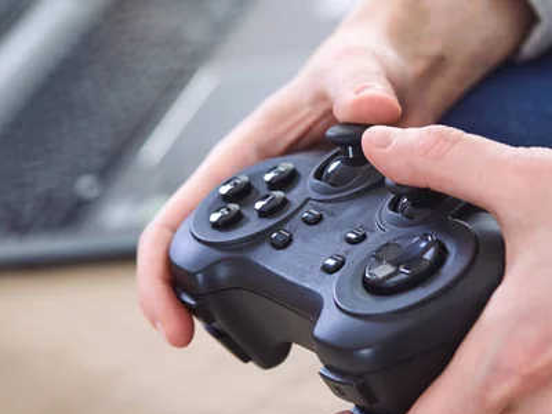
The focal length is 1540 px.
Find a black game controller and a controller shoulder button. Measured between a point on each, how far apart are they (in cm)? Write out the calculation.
Black game controller: pixel (338, 273), depth: about 49.3 cm
Controller shoulder button: pixel (348, 387), depth: about 47.3 cm
Difference across the image: about 3.5 cm
Depth difference = 49.3 - 47.3 = 2.0 cm
Straight-line distance = sqrt(difference across the image^2 + depth difference^2) = sqrt(3.5^2 + 2.0^2) = 4.0 cm
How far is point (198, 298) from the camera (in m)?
0.545
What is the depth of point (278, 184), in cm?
55.2
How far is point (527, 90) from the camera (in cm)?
63.0
